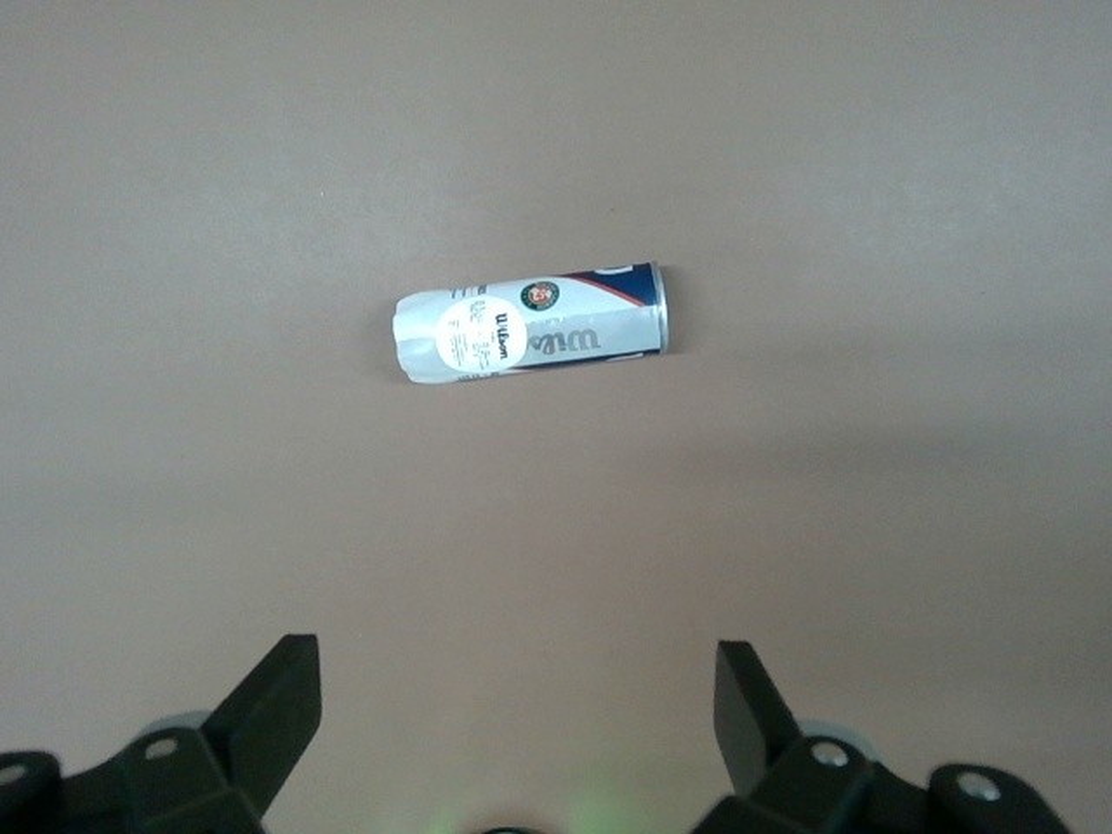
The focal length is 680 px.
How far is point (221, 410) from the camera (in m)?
0.61
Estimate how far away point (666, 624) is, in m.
0.64
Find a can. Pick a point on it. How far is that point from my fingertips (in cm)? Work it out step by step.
Where the fingertips would meet: at (519, 679), depth ≈ 16.4 cm
Can: at (523, 325), depth ≈ 51.5 cm
Ahead = object depth − fingertip depth = 51.5 − 16.4 = 35.1 cm
Right of the fingertips ≈ -1.8 cm
Down from the fingertips ≈ -13.8 cm
Distance = √(ahead² + right² + down²) = √(35.1² + (-1.8)² + (-13.8)²) = 37.8 cm
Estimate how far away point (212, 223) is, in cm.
57.3
